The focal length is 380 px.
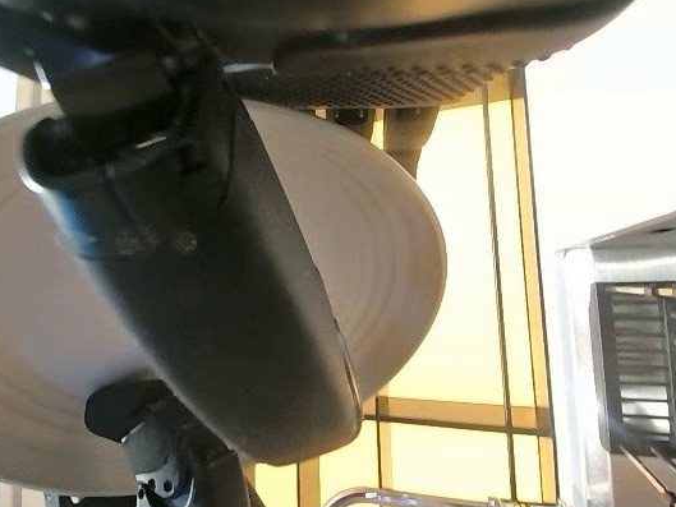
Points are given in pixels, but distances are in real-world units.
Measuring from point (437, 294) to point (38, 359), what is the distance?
14.5 cm

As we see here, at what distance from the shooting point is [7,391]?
0.410 feet

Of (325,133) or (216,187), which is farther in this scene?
(325,133)

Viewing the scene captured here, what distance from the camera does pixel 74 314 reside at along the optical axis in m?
0.124

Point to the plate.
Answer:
[403,239]

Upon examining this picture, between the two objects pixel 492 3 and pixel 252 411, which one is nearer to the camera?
pixel 492 3

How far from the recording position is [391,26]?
0.051 metres

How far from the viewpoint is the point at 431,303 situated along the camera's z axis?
0.514 feet

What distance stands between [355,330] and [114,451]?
0.364 ft

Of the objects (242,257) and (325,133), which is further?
(325,133)

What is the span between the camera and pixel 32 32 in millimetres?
45

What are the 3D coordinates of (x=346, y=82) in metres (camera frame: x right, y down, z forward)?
(0.001, -0.030, 0.068)

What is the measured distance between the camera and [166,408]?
14.2 cm

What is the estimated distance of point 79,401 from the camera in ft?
0.455

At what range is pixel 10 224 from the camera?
0.327 feet

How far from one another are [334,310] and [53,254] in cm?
9.8

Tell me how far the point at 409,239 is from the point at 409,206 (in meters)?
0.016

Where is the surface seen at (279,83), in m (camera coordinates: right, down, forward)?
(-0.010, -0.029, 0.067)
